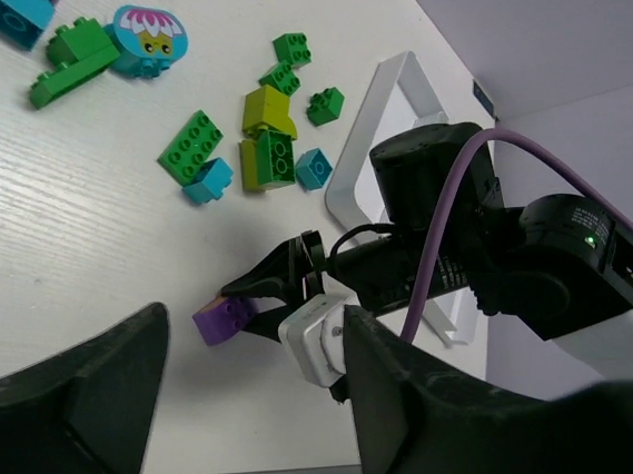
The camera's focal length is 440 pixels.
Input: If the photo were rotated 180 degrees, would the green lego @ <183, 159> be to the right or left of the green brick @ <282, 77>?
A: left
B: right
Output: B
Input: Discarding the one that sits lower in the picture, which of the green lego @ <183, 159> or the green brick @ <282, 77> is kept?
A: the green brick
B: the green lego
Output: A
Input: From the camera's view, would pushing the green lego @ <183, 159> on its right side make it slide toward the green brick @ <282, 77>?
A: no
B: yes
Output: A
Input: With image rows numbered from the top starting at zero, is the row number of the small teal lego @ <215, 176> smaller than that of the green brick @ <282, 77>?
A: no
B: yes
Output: A
